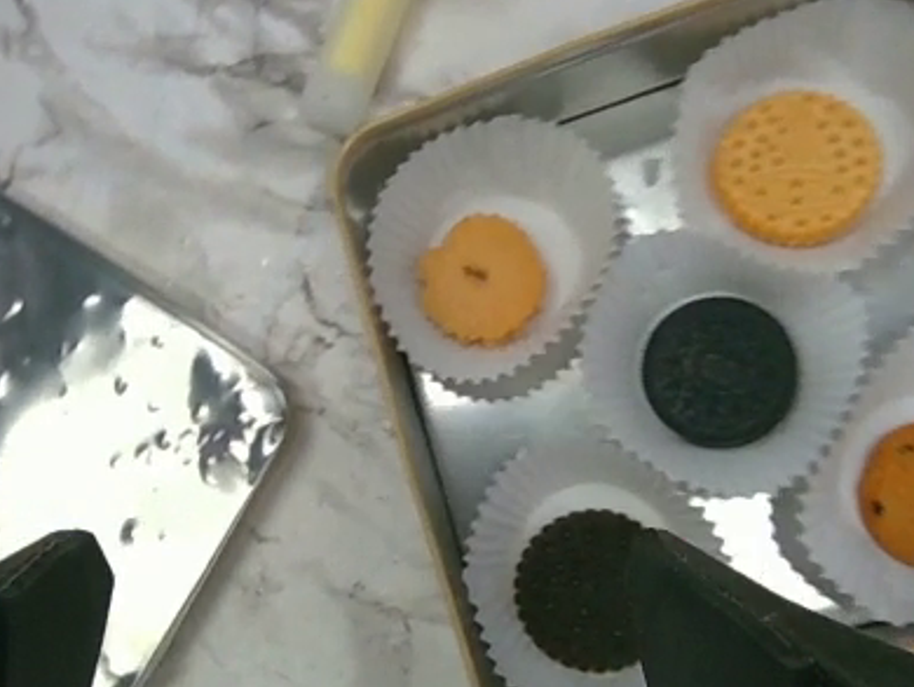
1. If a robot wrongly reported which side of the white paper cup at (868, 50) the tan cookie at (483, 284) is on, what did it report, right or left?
Right
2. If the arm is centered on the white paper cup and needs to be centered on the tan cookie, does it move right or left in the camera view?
Left
